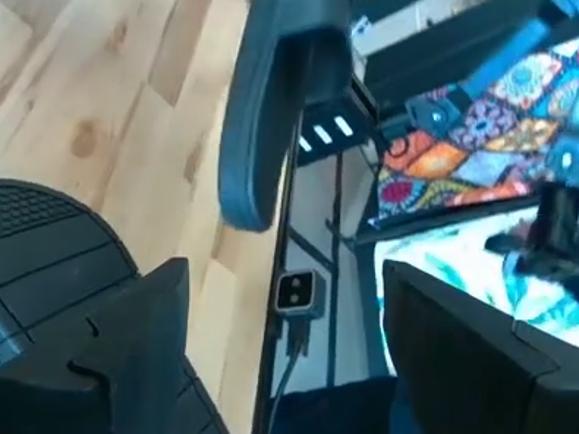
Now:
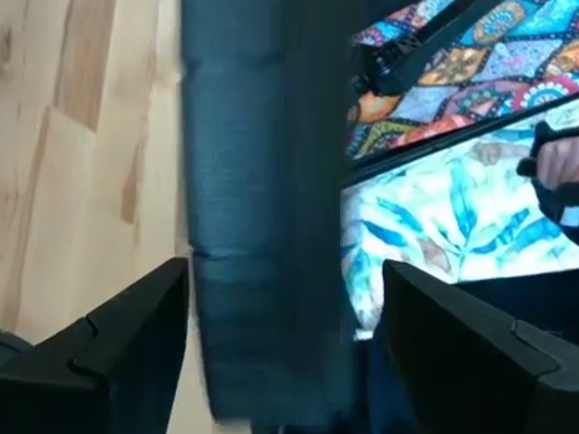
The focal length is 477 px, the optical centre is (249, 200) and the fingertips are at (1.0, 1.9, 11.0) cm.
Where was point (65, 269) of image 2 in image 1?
[136, 198]
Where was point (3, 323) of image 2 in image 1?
[93, 208]
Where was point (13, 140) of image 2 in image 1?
[115, 98]
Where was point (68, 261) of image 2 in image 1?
[138, 194]
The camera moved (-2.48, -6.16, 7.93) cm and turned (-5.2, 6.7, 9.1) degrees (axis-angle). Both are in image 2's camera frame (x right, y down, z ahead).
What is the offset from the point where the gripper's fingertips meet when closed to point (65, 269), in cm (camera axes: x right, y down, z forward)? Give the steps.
In image 1: (136, 198)
Lens distortion: small
With the camera's turn undone = (136, 198) rotated by (5.2, -6.7, -9.1) degrees = (73, 177)
Parallax in y = 177 − 269 = -92 px
Pixels from centre = 177 − 200 = -23 px
Depth = (focal length × move down − pixels from centre × move ahead) ÷ parallax = (477 × (-6.16) − (-23) × 7.93) ÷ (-92) = (-2938.32 − (-182.39)) ÷ (-92) = -2755.93 ÷ (-92) = 30.0 cm
Right of the camera = (x − centre x) × depth ÷ focal length = (65 − 249) × 30.0 ÷ 477 = -11.6 cm
Down from the camera = (y − centre y) × depth ÷ focal length = (269 − 200) × 30.0 ÷ 477 = 4.3 cm
From the fingertips = (right, down, depth) − fingertips = (-11.6, 4.3, 30.0) − (1.0, 1.9, 11.0) = (-12.6, 2.4, 19.0) cm
Between the fingers? no
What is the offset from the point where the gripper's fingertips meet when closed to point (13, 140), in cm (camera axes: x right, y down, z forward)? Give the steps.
In image 1: (115, 98)
Lens distortion: small
With the camera's turn undone = (115, 98) rotated by (5.2, -6.7, -9.1) degrees = (30, 75)
Parallax in y = 75 − 140 = -65 px
Pixels from centre = 75 − 200 = -125 px
Depth = (focal length × move down − pixels from centre × move ahead) ÷ parallax = (477 × (-6.16) − (-125) × 7.93) ÷ (-65) = (-2938.32 − (-991.25)) ÷ (-65) = -1947.07 ÷ (-65) = 30.0 cm
Right of the camera ≈ -15.0 cm
Down from the camera ≈ -3.8 cm
From the fingertips = (right, down, depth) − fingertips = (-15.0, -3.8, 30.0) − (1.0, 1.9, 11.0) = (-16.0, -5.7, 19.0) cm
Between the fingers? no
